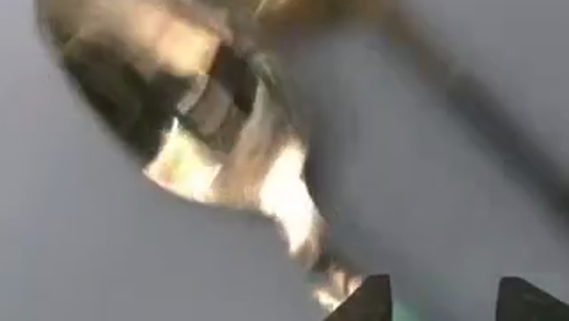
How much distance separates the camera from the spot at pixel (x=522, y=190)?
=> The camera is 107mm from the spot at pixel (x=522, y=190).
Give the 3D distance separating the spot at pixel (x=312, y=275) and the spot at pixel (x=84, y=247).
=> About 59mm.
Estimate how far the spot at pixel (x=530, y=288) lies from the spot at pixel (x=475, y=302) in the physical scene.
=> That's roughly 25mm.
